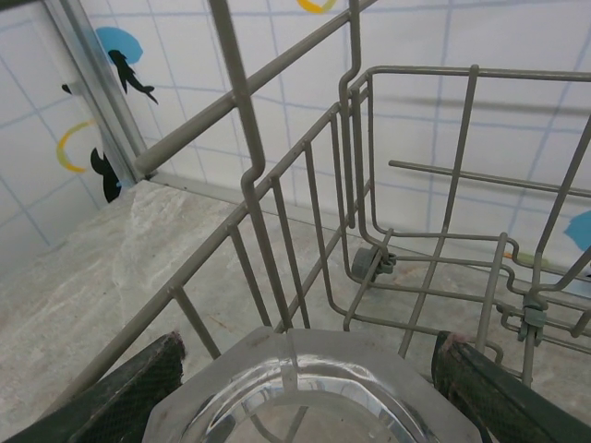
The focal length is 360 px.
Comparing the surface at 304,124 with the surface at 52,115, the object at greater depth is the surface at 52,115.
The depth at the surface at 50,377 is 28cm.
The camera's distance to the surface at 147,16 comes out to 37cm.
The surface at 253,265 lies at roughly 34cm from the camera.
Along the camera's viewing axis, the surface at 211,72 is 37cm out.
From where the picture was taken, the surface at 386,376 is about 9cm away.
